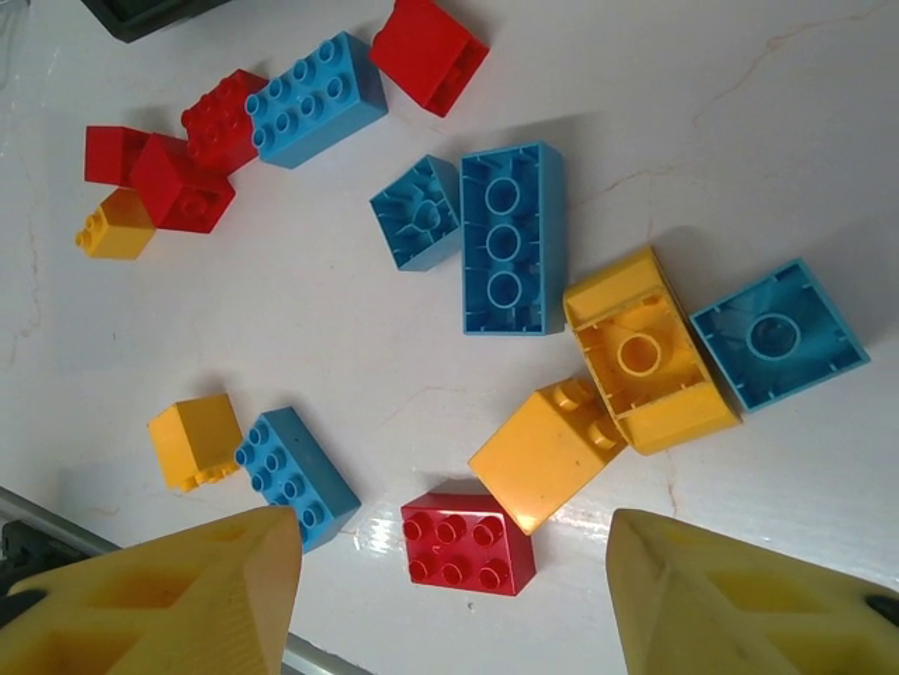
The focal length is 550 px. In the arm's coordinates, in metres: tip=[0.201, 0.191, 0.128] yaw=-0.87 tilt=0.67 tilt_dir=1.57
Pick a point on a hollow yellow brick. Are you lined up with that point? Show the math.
Hollow yellow brick: pixel (559, 439)
Going straight down, the gripper lands at: (604, 434)
Gap right in the image ≈ -0.013 m
Gap up in the image ≈ -0.002 m
Image right, in the arm's axes = (cos(yaw), sin(yaw)) = (cos(-0.87), sin(-0.87)) = (0.645, -0.764)
Image up, in the arm's axes = (-sin(yaw), cos(yaw)) = (0.764, 0.645)
Move = gap right × image right + gap up × image up = -0.013 × (0.645, -0.764) + (-0.002) × (0.764, 0.645) = (-0.010, 0.009) m
Goal = tip + move = (0.201, 0.191) + (-0.010, 0.009) = (0.191, 0.200) m
Distance to move = √((-0.010)² + 0.009²) = 0.013 m
Lined up (within 0.02 m)? 0.013 < 0.02, so yes
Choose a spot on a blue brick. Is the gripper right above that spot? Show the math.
Blue brick: pixel (778, 338)
Going straight down, the gripper lands at: (604, 434)
Gap right in the image ≈ 0.045 m
Gap up in the image ≈ 0.030 m
Image right, in the arm's axes = (cos(yaw), sin(yaw)) = (cos(-0.87), sin(-0.87)) = (0.645, -0.764)
Image up, in the arm's axes = (-sin(yaw), cos(yaw)) = (0.764, 0.645)
Move = gap right × image right + gap up × image up = 0.045 × (0.645, -0.764) + 0.030 × (0.764, 0.645) = (0.052, -0.015) m
Goal = tip + move = (0.201, 0.191) + (0.052, -0.015) = (0.253, 0.176) m
Distance to move = √(0.052² + (-0.015)²) = 0.054 m
Lined up (within 0.02 m)? 0.054 ≥ 0.02, so no
